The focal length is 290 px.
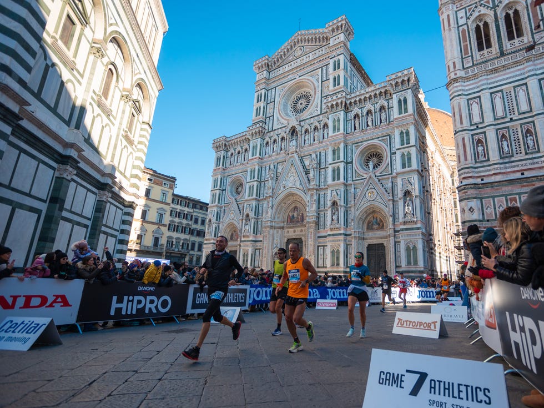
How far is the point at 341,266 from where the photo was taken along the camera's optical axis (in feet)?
78.9

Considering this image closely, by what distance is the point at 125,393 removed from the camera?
300 centimetres

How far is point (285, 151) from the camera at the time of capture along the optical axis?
31.8 m

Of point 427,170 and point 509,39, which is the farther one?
point 427,170

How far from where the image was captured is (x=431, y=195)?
27.1m

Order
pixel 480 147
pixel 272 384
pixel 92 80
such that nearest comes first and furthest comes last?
pixel 272 384 < pixel 92 80 < pixel 480 147

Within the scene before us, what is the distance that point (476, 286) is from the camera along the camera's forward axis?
5.32 m

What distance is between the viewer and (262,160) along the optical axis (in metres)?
33.4

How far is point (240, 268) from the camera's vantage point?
4.89 metres

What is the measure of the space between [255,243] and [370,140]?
49.7 ft

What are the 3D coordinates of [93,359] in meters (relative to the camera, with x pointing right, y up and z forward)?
(-2.56, -2.24, 4.21)

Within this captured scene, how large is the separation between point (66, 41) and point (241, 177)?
988 inches

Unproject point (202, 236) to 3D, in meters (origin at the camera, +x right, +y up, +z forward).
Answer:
(-11.18, -5.21, 47.47)

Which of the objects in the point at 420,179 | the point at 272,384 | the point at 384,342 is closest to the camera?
the point at 272,384

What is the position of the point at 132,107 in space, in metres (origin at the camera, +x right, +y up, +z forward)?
(-7.69, 5.34, 16.23)

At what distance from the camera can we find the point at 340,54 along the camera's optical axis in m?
30.6

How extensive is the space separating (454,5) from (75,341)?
30687 mm

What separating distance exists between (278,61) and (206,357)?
38778mm

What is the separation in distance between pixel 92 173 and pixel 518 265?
14.5 m

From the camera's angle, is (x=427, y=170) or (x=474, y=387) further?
(x=427, y=170)

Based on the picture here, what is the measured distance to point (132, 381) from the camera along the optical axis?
333cm

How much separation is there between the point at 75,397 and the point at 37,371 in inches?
47.1

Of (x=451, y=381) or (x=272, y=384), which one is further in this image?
(x=272, y=384)
